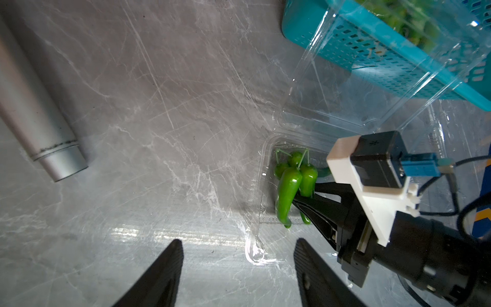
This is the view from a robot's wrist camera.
Q1. How far is the grey cylinder at 40,127 beyond where the jaws currently end, along the gripper axis? Roughly is fine.
A1. About 64 millimetres

Q2. Gripper needs to face the grey cylinder at 40,127. What's the shift across and up/down? Roughly is fine.
A2. 155 millimetres left / 44 millimetres up

